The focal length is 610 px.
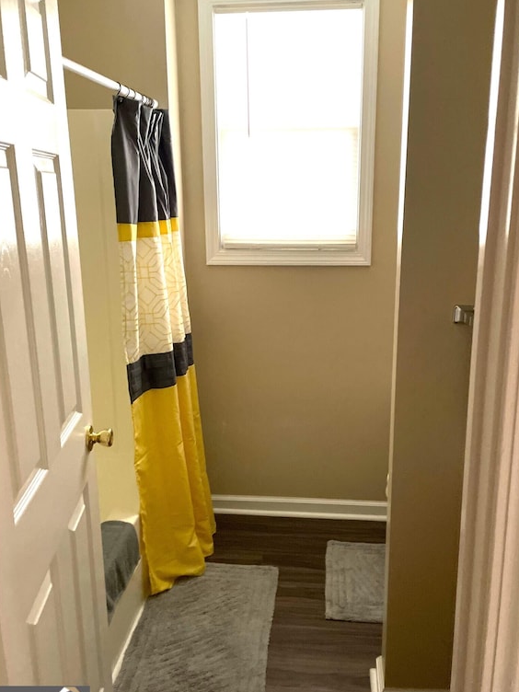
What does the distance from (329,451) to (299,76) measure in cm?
175

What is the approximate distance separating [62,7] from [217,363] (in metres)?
1.66

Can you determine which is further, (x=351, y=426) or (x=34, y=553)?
(x=351, y=426)

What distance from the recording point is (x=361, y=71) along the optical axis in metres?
2.59

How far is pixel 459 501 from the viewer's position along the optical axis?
180 centimetres

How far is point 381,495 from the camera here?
3055 millimetres

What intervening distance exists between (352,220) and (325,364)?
0.69 m

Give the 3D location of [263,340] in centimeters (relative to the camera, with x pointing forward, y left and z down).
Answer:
(291, -2, -3)

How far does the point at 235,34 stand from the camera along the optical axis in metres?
2.63

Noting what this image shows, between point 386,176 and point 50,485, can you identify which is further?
point 386,176

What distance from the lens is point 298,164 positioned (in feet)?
8.96

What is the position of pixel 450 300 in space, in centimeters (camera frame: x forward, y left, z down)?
(167, -53, -13)

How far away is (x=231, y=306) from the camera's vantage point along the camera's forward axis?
289 cm

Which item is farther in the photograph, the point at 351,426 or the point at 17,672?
the point at 351,426

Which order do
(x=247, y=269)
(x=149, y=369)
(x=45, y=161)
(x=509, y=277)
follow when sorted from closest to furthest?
1. (x=509, y=277)
2. (x=45, y=161)
3. (x=149, y=369)
4. (x=247, y=269)

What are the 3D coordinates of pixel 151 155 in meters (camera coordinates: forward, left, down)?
(2.28, 0.41, -0.72)

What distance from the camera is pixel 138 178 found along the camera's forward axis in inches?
84.9

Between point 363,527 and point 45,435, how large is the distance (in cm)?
211

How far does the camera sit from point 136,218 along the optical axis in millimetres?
2158

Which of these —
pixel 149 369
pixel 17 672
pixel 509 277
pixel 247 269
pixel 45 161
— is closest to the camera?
pixel 509 277

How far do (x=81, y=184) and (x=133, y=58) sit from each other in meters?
0.58

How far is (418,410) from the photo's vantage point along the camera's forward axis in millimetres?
1747

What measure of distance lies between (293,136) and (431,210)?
50.5 inches
